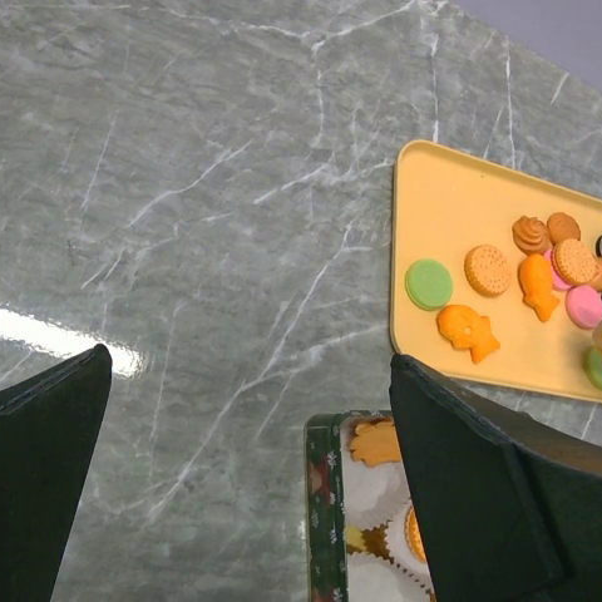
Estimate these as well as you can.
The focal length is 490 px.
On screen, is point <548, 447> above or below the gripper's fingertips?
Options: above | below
below
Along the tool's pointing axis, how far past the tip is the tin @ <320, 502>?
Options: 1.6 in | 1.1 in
1.1 in
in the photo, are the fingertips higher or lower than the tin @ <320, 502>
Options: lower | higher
higher
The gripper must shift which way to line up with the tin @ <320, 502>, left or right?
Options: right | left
right
